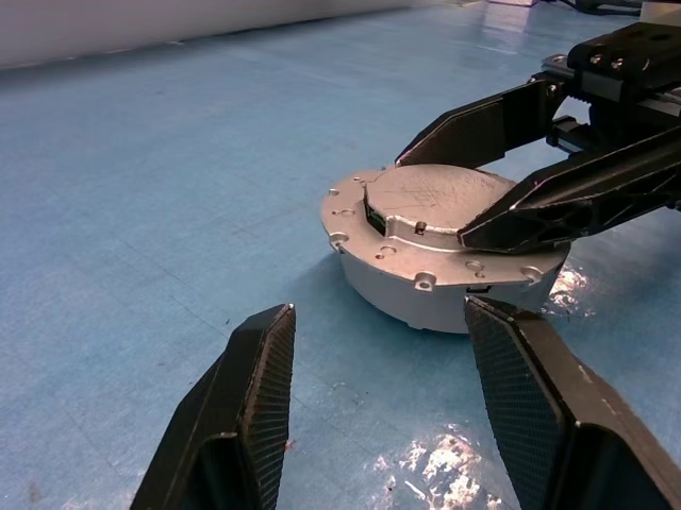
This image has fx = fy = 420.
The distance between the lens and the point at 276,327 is nine centimetres.
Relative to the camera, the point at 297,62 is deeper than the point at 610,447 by forty-one centimetres.
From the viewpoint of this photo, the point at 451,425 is fourteen centimetres away.
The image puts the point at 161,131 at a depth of thirty-two centimetres.
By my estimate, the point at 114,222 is twenty-three centimetres from the camera.
